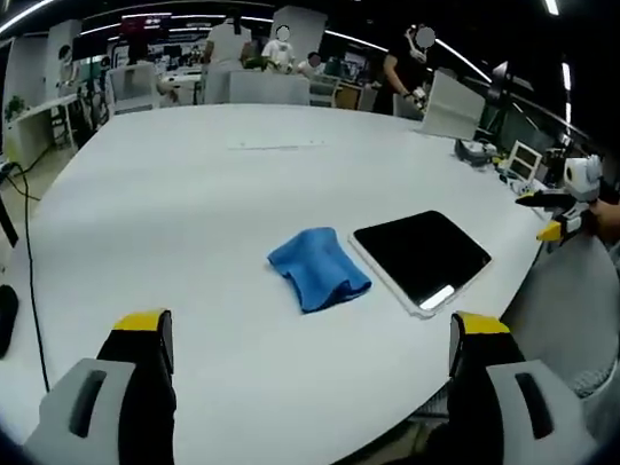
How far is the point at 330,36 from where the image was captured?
4074 millimetres

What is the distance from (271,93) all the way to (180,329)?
131.8 centimetres

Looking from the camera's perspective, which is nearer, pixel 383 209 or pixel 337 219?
pixel 337 219

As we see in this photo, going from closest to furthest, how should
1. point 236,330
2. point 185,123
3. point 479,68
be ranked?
point 236,330 < point 185,123 < point 479,68

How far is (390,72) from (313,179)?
176.2 centimetres

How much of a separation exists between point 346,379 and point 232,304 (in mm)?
139

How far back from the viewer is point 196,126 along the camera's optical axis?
0.764m

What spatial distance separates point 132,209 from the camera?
338 mm

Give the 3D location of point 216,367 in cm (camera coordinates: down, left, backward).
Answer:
(12.3, 8.4, -18.4)

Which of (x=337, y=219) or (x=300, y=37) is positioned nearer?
(x=337, y=219)

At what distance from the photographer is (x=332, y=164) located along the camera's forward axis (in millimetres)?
584

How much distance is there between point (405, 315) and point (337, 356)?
0.098m

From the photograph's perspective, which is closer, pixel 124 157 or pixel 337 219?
pixel 337 219

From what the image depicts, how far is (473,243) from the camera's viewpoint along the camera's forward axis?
386mm

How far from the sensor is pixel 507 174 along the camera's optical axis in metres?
0.938

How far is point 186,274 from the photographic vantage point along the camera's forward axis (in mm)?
260

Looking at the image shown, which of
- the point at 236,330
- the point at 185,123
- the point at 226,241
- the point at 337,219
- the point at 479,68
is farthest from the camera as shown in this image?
the point at 479,68

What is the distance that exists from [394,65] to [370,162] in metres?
1.596

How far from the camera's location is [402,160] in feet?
2.321

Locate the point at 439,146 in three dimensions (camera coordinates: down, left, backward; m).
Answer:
(-0.427, -0.654, -1.043)

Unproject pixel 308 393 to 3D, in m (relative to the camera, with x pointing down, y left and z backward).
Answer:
(0.141, 0.001, -0.178)

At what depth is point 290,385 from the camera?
0.182m

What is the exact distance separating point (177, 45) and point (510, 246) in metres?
5.417
